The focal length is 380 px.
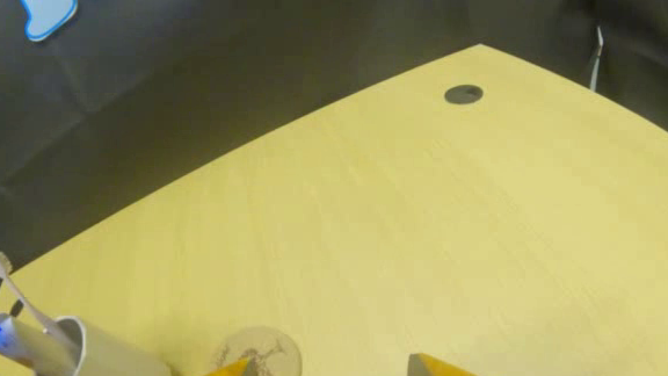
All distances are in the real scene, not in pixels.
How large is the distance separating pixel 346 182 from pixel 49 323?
34.9 cm

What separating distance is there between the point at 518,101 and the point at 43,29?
28.53 inches

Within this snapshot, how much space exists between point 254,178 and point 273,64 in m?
0.211

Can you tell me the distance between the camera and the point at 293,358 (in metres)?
0.268

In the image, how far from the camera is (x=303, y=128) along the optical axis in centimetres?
59.4

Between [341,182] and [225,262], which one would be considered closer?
[225,262]

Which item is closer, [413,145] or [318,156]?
[413,145]

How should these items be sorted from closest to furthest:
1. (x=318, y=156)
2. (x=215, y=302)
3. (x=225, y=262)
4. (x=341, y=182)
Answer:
(x=215, y=302), (x=225, y=262), (x=341, y=182), (x=318, y=156)

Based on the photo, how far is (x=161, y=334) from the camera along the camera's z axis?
0.332 m

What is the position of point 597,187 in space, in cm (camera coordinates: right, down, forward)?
(25.6, -0.4, 29.5)

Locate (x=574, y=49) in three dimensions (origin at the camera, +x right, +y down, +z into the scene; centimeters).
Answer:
(48.6, -32.3, 58.9)

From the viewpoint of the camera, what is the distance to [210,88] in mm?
553

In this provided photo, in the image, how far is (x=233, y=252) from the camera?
0.405m

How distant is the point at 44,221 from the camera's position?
58.9 cm

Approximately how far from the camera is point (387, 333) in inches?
10.38

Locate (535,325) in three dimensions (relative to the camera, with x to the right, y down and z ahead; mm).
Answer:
(147, 110, 224)

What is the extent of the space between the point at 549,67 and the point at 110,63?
79.6 centimetres

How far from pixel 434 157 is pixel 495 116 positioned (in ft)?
0.378

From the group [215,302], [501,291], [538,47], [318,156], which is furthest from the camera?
[538,47]

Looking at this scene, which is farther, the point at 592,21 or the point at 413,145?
the point at 592,21

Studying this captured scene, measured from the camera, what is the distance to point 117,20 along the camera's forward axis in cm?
44.0

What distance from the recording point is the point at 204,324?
0.326 metres

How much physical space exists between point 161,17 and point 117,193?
0.366 m
